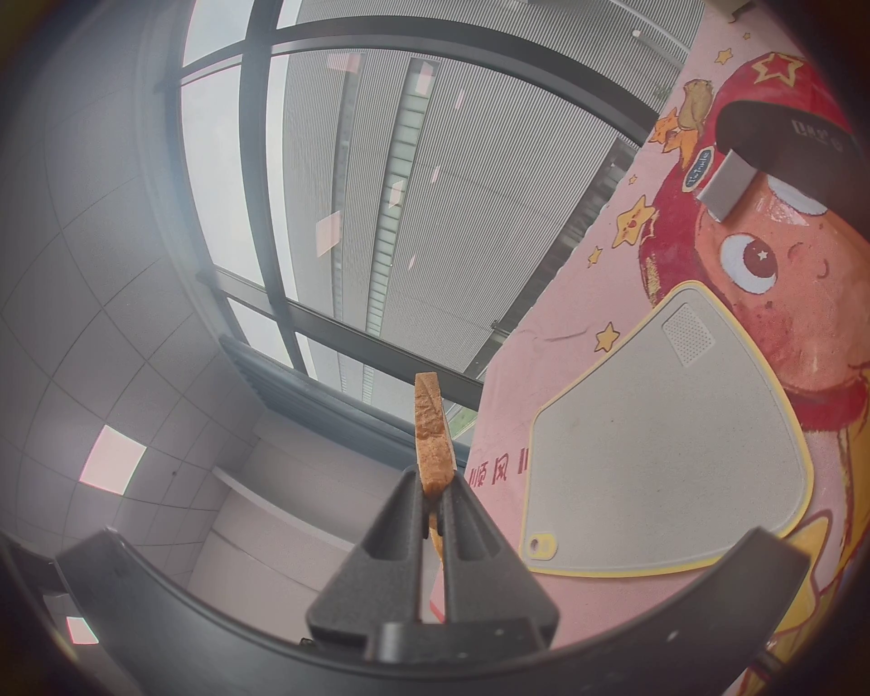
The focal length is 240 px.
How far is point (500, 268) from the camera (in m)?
0.908
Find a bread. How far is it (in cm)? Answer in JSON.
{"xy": [435, 436], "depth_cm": 9.1}
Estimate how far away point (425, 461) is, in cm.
8.0
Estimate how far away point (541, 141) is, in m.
0.532
